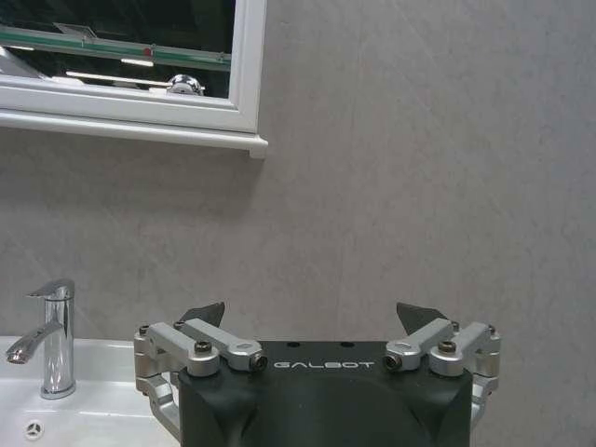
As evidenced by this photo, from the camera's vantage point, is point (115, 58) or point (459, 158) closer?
point (115, 58)

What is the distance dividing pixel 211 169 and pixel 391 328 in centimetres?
45.7

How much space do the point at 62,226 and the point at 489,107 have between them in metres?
0.827

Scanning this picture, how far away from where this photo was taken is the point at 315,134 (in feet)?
2.200

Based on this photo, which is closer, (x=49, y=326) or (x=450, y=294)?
(x=49, y=326)

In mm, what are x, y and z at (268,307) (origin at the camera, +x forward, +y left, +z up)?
(684, 49, -155)

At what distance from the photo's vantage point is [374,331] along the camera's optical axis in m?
0.705

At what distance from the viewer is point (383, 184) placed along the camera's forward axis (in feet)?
2.259

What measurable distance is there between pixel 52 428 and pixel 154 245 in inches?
12.39

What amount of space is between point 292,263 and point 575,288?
0.589 m

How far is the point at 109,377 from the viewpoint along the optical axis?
0.633 metres

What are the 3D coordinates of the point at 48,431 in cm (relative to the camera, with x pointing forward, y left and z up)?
(53.7, 36.8, -31.0)

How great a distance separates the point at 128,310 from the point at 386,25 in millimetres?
710

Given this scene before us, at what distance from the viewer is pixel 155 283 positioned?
66.2 centimetres

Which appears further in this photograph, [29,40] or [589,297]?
[589,297]

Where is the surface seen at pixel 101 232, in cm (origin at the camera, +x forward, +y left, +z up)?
(64.8, 34.6, -1.3)

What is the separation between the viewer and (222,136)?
542 millimetres

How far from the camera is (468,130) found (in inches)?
27.49

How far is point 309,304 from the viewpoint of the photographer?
69.0 cm

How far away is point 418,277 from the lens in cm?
70.7

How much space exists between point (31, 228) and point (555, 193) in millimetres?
1000
